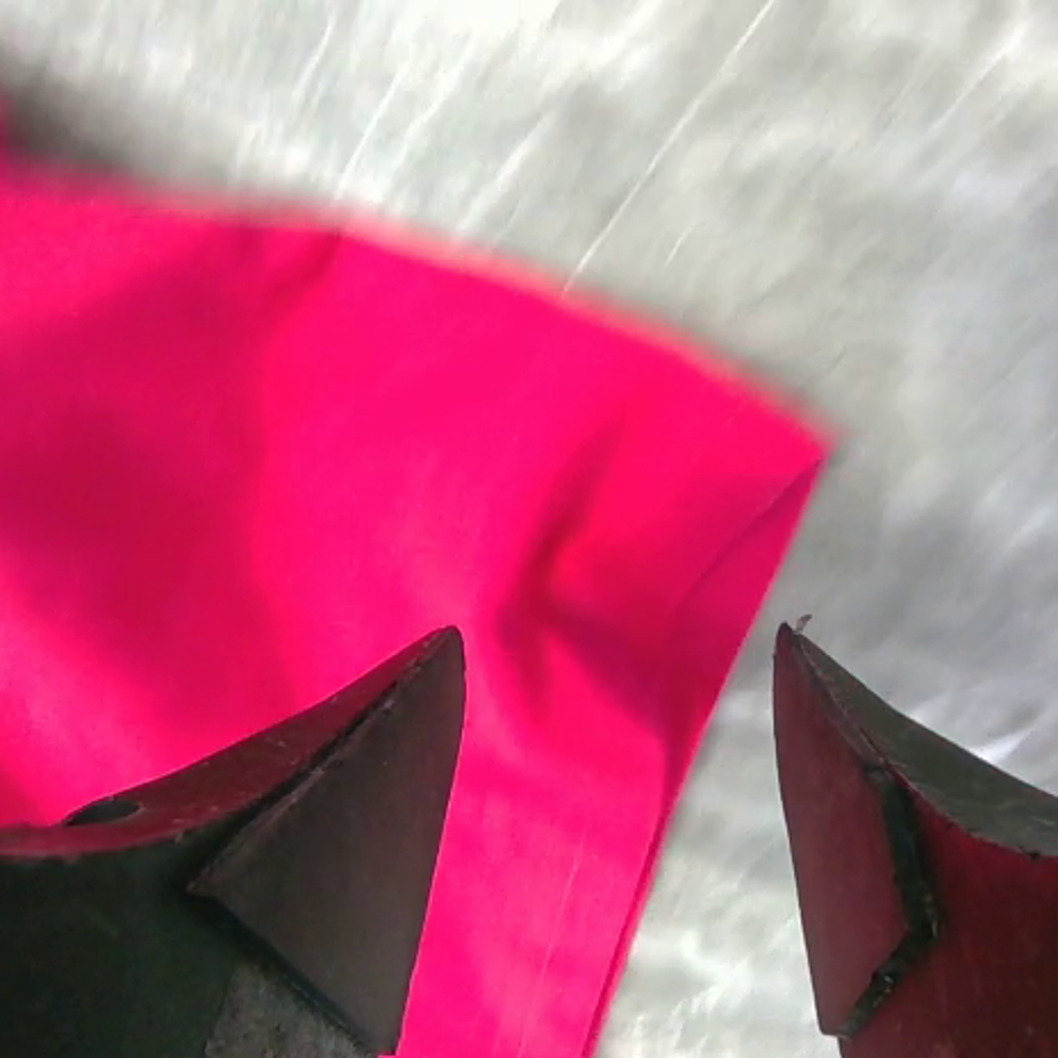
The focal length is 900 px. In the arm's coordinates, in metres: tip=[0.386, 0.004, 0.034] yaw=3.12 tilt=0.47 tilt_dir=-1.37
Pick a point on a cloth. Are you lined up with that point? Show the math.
Cloth: pixel (226, 453)
Spot straight below the gripper: (631, 594)
Offset right in the image ≈ -0.076 m
Offset up in the image ≈ 0.025 m
Image right, in the arm's axes = (cos(yaw), sin(yaw)) = (cos(3.12), sin(3.12)) = (-1.000, 0.022)
Image up, in the arm's axes = (-sin(yaw), cos(yaw)) = (-0.022, -1.000)
Move = offset right × image right + offset up × image up = -0.076 × (-1.000, 0.022) + 0.025 × (-0.022, -1.000) = (0.075, -0.027) m
Target = tip + move = (0.386, 0.004) + (0.075, -0.027) = (0.461, -0.023) m
Distance to move = √(0.075² + (-0.027)²) = 0.080 m
Lined up (within 0.02 m)? 0.080 ≥ 0.02, so no
